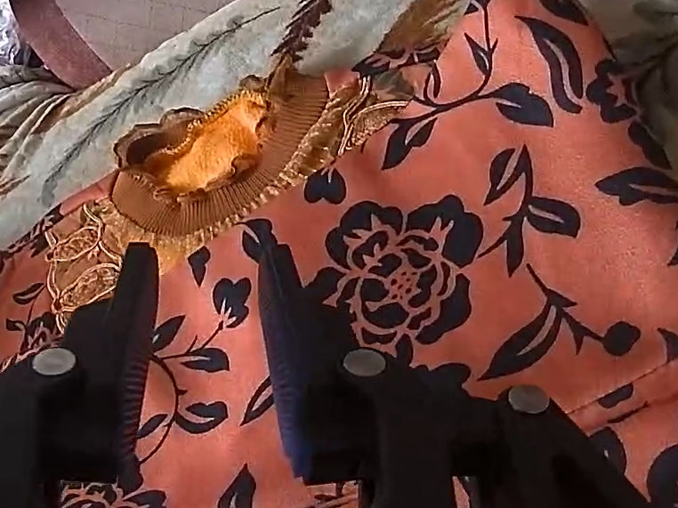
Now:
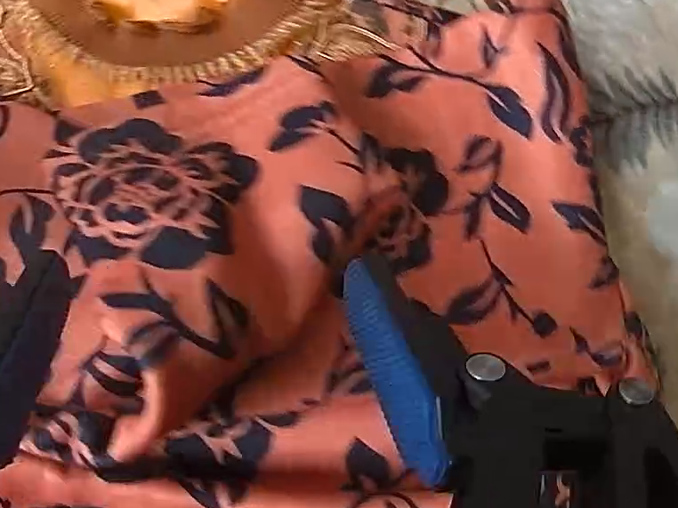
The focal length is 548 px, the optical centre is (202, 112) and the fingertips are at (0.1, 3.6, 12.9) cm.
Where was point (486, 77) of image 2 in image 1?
[487, 86]
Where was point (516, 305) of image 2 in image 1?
[582, 327]
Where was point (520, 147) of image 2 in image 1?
[545, 140]
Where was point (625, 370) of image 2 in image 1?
out of view
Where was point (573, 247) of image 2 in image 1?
[636, 225]
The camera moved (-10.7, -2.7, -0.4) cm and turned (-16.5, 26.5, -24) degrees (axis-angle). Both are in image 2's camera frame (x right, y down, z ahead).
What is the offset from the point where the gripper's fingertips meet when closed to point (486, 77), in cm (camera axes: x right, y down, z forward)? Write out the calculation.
Match in image 1: (487, 86)
Lens distortion: noticeable, but triangulation still works here
With the camera's turn undone = (487, 86) rotated by (16.5, -26.5, 24) degrees = (239, -4)
Disparity in x = 239 − 486 = -247 px
Pixels from centre = 239 − 202 = 37 px
Depth = (focal length × move right − pixels from centre × move ahead) / disparity = (548 × (-10.7) − 37 × (-0.4)) / (-247) = (-5863.6 − (-14.8)) / (-247) = -5848.8 / (-247) = 23.7 cm
Right of the camera ≈ 13.6 cm
Down from the camera ≈ -1.7 cm
From the fingertips = (right, down, depth) − fingertips = (13.6, -1.7, 23.7) − (0.1, 3.6, 12.9) = (13.5, -5.3, 10.8) cm
Between the fingers? no
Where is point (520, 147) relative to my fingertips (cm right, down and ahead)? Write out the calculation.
Match in image 1: (545, 140)
Lens distortion: noticeable, but triangulation still works here
With the camera's turn undone = (545, 140) rotated by (16.5, -26.5, 24) degrees = (257, 59)
Disparity in x = 257 − 520 = -263 px
Pixels from centre = 257 − 202 = 55 px
Depth = (focal length × move right − pixels from centre × move ahead) / disparity = (548 × (-10.7) − 55 × (-0.4)) / (-263) = (-5863.6 − (-22)) / (-263) = -5841.6 / (-263) = 22.2 cm
Right of the camera ≈ 14.6 cm
Down from the camera ≈ 1.6 cm
From the fingertips = (right, down, depth) − fingertips = (14.6, 1.6, 22.2) − (0.1, 3.6, 12.9) = (14.5, -2.0, 9.3) cm
Between the fingers? no
